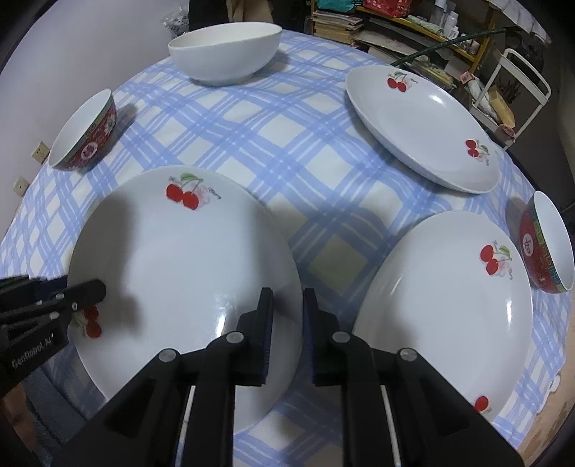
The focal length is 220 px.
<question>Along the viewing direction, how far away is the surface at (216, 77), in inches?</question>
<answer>7.4</answer>
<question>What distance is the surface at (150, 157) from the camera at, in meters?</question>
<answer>0.171</answer>
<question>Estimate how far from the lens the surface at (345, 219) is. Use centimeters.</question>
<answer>14.7</answer>
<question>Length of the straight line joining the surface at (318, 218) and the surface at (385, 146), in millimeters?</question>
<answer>82</answer>
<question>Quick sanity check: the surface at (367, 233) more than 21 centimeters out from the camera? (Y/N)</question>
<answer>N</answer>
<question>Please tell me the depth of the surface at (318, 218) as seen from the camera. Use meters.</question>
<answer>0.148</answer>
